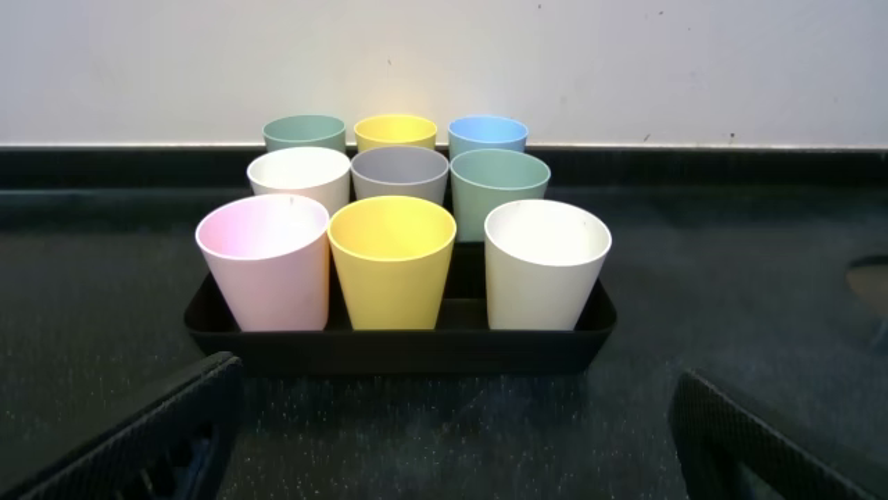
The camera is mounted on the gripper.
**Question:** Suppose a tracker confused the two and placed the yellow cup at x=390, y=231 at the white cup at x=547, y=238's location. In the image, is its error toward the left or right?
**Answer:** Right.

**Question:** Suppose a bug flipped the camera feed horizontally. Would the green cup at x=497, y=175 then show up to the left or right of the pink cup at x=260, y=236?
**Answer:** Left.

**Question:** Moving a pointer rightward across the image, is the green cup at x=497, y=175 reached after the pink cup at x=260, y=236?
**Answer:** Yes.

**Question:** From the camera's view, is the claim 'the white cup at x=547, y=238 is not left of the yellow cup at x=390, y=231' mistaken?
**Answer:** No.

